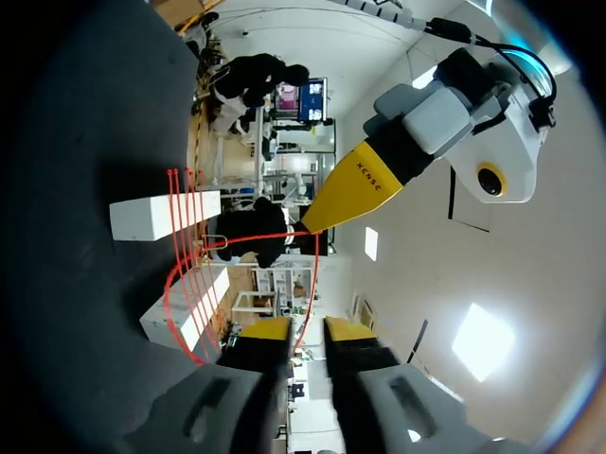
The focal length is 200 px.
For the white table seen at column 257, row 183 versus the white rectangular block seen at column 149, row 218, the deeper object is the white table.
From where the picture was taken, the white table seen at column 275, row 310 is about 300.1 centimetres away.
